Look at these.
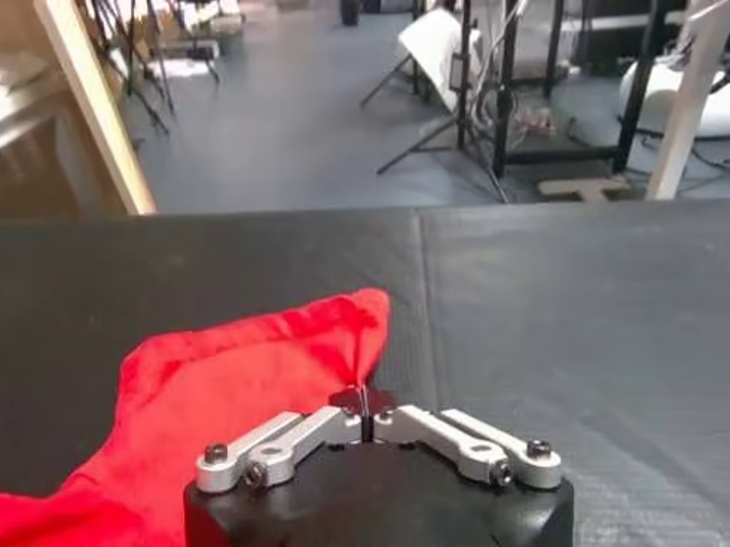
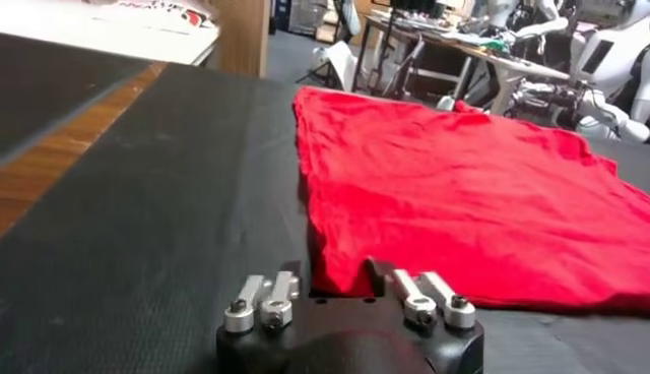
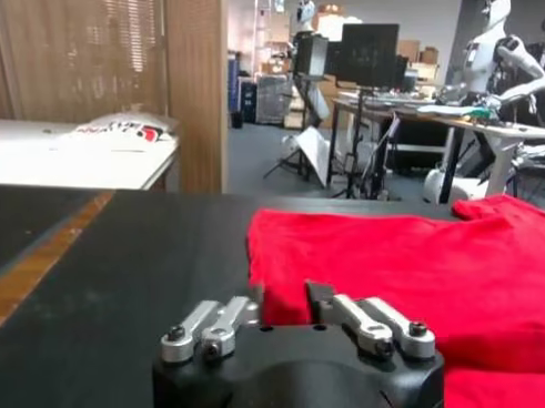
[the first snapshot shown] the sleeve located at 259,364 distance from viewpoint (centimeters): 25.1
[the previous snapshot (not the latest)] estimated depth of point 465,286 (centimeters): 23.6
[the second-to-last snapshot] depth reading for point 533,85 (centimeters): 196.8
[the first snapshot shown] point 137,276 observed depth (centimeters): 31.8
